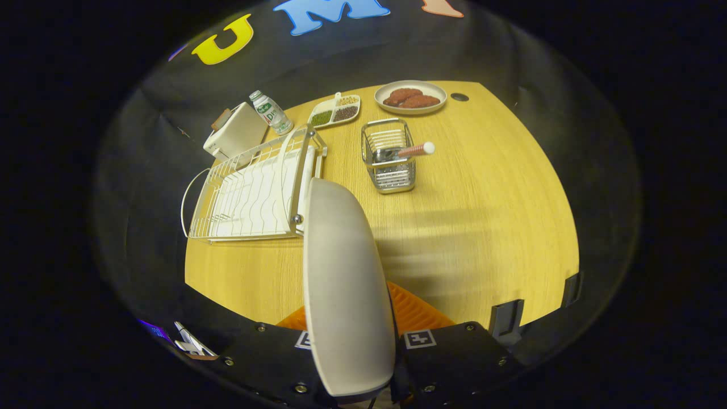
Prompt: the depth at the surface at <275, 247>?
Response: About 0.337 m.

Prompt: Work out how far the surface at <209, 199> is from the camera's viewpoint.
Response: About 0.473 m.

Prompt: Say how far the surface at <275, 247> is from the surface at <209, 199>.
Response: About 0.417 m.

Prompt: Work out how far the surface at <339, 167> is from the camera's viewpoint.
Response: About 0.378 m.

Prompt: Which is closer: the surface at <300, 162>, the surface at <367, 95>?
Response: The surface at <300, 162>.

